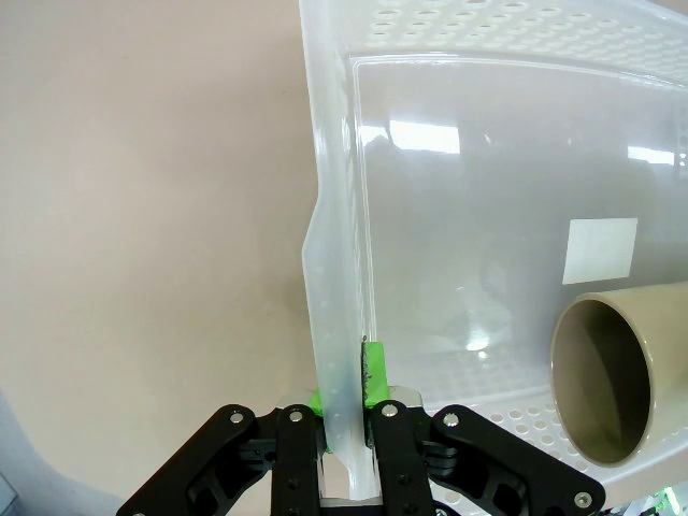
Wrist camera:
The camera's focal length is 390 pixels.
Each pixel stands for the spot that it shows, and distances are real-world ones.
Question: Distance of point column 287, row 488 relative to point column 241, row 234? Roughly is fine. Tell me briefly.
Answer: Close to 15 cm.

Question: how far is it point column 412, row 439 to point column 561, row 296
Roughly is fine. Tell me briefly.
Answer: That's roughly 17 cm.

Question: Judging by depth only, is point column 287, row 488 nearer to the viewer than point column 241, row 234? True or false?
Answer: True.

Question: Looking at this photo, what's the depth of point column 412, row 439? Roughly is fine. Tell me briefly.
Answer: Estimated at 9 cm.

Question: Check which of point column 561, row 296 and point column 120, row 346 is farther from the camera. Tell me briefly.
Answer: That would be point column 120, row 346.

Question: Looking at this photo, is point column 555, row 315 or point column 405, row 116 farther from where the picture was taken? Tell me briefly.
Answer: Farther: point column 555, row 315

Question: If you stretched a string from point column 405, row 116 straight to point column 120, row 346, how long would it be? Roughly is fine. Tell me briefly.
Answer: Somewhere around 24 cm.

